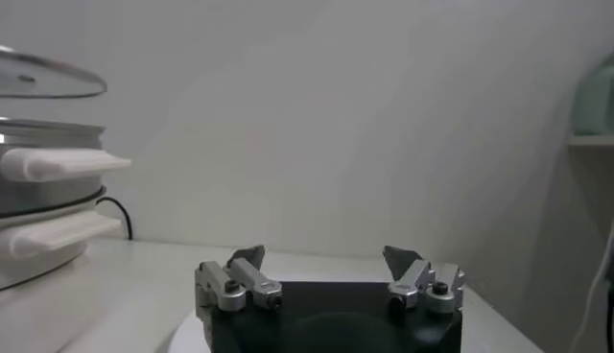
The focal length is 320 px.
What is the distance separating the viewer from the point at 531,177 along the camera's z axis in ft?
2.07

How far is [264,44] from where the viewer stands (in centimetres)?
59.2

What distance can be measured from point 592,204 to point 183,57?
2.850 feet

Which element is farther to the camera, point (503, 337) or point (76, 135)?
point (503, 337)

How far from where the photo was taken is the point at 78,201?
0.950 feet

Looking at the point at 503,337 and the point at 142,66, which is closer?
the point at 503,337

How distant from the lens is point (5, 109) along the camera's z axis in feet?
1.96

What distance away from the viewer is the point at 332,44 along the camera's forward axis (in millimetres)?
592

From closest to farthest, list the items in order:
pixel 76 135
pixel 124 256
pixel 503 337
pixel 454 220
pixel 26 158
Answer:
pixel 26 158 < pixel 76 135 < pixel 503 337 < pixel 124 256 < pixel 454 220

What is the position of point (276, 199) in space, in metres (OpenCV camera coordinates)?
(-0.067, 0.042, 0.624)

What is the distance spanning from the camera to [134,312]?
0.38m

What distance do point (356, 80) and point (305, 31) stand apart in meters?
0.13

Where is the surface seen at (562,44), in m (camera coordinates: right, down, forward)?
(0.484, -0.256, 0.598)

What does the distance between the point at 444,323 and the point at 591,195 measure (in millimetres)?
721

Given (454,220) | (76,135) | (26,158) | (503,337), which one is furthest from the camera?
(454,220)

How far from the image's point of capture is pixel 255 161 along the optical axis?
61.5cm

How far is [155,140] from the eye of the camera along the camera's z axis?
0.61 metres

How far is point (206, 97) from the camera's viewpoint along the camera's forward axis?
601 millimetres

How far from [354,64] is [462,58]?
0.21 metres

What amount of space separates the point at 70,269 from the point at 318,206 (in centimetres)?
41.0

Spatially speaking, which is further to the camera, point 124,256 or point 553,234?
point 553,234

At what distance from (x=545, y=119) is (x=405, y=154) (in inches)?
11.31

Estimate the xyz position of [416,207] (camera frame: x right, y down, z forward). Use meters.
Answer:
(0.214, 0.060, 0.633)
